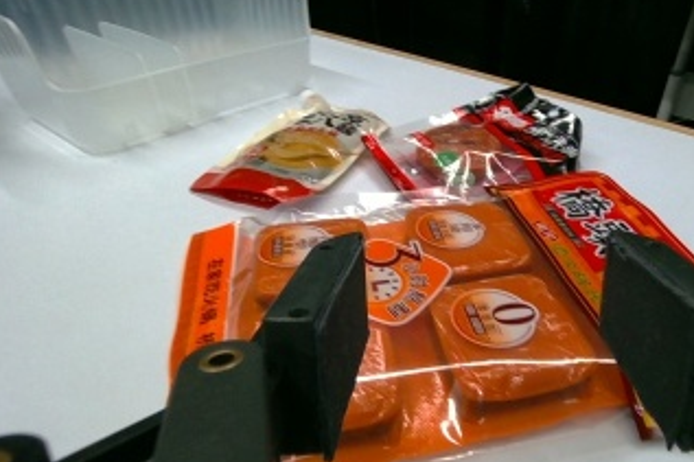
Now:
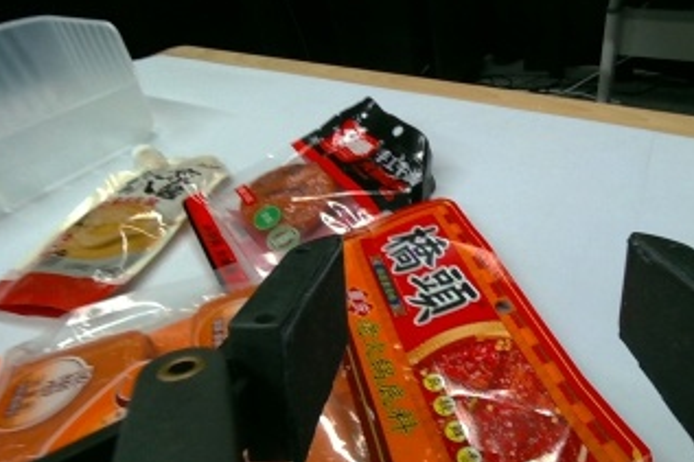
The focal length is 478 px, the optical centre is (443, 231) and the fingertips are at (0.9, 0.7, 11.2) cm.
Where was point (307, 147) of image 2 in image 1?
[468, 114]
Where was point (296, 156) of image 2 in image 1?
[459, 119]
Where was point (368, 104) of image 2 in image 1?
[523, 89]
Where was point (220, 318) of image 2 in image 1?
[433, 220]
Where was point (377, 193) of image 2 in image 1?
[540, 158]
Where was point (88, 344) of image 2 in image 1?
[325, 221]
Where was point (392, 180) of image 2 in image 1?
[552, 151]
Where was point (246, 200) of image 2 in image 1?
[424, 143]
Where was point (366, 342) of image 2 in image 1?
[562, 259]
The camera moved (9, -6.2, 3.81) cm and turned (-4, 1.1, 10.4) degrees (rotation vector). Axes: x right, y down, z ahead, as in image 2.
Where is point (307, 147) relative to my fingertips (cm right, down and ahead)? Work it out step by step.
Same point in image 1: (468, 114)
Lens distortion: small
Without the rotation = (468, 114) rotated by (4, -1.1, -10.4) degrees = (434, 76)
Disparity in x = 434 - 307 = 127 px
Pixels from centre = 434 - 443 = -9 px
Depth = (focal length * move right - pixels from centre * move ahead) / disparity = (478 * 9 - (-9) * 3.81) / 127 = (4302 - (-34.29)) / 127 = 4336.29 / 127 = 34.1 cm
Right of the camera = (x - centre x) * depth / focal length = (307 - 443) * 34.1 / 478 = -9.7 cm
Down from the camera = (y - centre y) * depth / focal length = (147 - 231) * 34.1 / 478 = -6.0 cm
From the fingertips = (right, down, depth) - fingertips = (-9.7, -6.0, 34.1) - (0.9, 0.7, 11.2) = (-10.6, -6.7, 22.9) cm
Between the fingers? no
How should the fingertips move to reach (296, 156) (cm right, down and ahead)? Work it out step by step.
Same point in image 1: (459, 119)
Lens distortion: small
Without the rotation = (459, 119) rotated by (4, -1.1, -10.4) degrees = (426, 83)
Disparity in x = 426 - 296 = 130 px
Pixels from centre = 426 - 443 = -17 px
Depth = (focal length * move right - pixels from centre * move ahead) / disparity = (478 * 9 - (-17) * 3.81) / 130 = (4302 - (-64.77)) / 130 = 4366.77 / 130 = 33.6 cm
Right of the camera = (x - centre x) * depth / focal length = (296 - 443) * 33.6 / 478 = -10.3 cm
Down from the camera = (y - centre y) * depth / focal length = (156 - 231) * 33.6 / 478 = -5.3 cm
From the fingertips = (right, down, depth) - fingertips = (-10.3, -5.3, 33.6) - (0.9, 0.7, 11.2) = (-11.2, -6.0, 22.4) cm
Between the fingers? no
